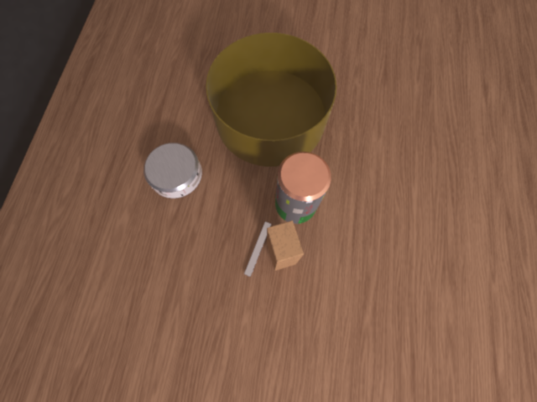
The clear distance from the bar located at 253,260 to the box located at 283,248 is 0.4 cm.
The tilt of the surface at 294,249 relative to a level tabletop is 0 degrees.
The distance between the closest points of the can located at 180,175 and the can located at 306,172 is 12.6 cm.
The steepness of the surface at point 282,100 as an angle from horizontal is 0 degrees.
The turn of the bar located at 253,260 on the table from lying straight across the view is 69 degrees.
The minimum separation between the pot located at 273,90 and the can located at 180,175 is 5.2 cm.
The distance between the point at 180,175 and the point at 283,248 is 20.7 cm.
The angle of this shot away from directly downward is 18 degrees.
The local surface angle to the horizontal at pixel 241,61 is 89 degrees.
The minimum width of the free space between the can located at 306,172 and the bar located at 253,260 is 1.9 cm.
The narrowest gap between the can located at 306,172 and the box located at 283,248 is 2.3 cm.
